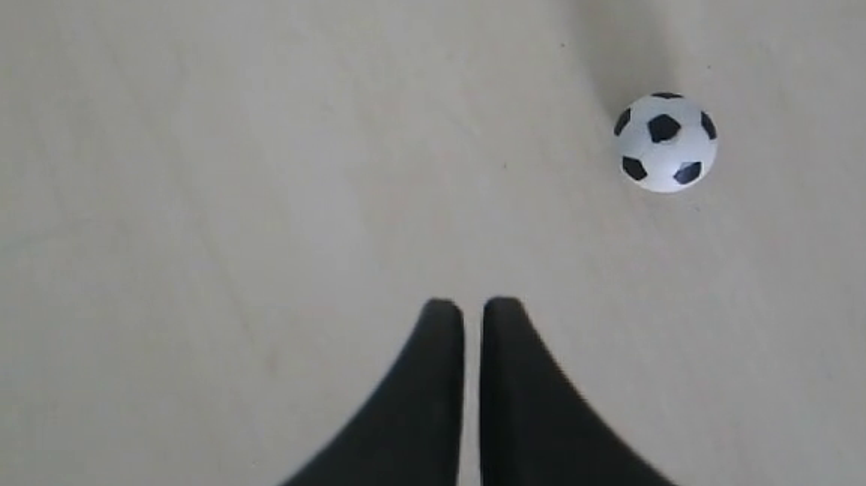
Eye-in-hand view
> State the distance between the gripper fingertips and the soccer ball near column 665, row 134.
It measures 0.144 m.
